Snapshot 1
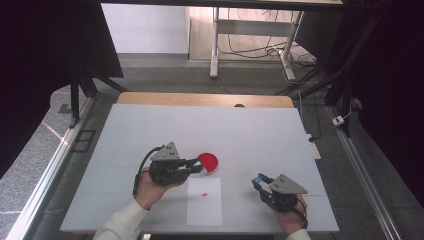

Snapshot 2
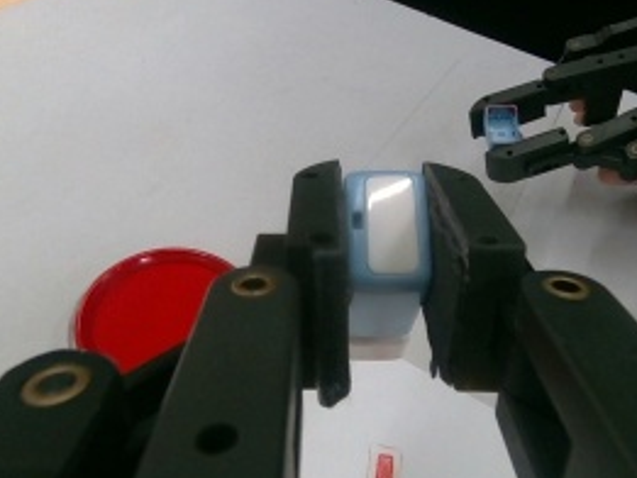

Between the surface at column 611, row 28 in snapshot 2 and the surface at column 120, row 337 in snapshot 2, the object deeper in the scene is the surface at column 611, row 28 in snapshot 2.
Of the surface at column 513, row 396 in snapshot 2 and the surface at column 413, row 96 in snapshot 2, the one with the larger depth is the surface at column 413, row 96 in snapshot 2.
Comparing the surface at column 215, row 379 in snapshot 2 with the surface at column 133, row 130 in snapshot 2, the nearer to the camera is the surface at column 215, row 379 in snapshot 2.
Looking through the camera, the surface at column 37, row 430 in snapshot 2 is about 2.1 inches away.
